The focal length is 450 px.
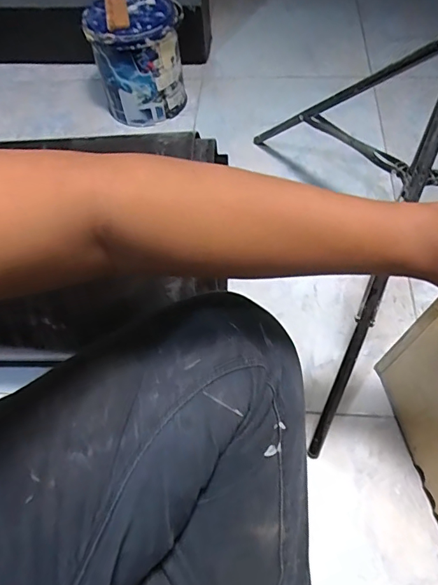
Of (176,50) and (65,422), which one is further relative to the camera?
(176,50)

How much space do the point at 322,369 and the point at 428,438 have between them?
0.169 meters

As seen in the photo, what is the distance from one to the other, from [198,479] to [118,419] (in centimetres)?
8.6

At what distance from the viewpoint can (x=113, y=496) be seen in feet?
1.245

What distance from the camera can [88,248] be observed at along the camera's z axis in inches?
10.89

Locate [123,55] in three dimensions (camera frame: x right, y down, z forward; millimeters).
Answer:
(-181, -451, 845)

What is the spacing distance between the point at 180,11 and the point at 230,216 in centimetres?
76.6

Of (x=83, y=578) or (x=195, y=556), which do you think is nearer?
(x=83, y=578)

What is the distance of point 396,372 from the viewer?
1.970 ft

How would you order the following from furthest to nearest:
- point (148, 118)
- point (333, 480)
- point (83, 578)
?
point (148, 118), point (333, 480), point (83, 578)

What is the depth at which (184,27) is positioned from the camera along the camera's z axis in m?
1.031

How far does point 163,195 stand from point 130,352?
0.609 feet

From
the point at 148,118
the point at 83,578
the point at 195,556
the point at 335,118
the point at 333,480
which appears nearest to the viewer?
the point at 83,578

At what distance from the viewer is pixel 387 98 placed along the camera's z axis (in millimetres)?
1013

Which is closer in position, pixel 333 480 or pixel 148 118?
pixel 333 480

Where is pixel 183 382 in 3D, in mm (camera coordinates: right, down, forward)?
(-32, 78, 395)

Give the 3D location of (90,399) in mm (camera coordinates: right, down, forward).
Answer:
(-116, 97, 406)

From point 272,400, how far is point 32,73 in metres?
1.140

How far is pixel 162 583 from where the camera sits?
43.8 cm

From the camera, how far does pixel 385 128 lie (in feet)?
3.192

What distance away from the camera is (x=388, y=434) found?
1.984 ft

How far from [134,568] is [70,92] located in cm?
110.8

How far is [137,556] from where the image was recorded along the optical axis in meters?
0.391
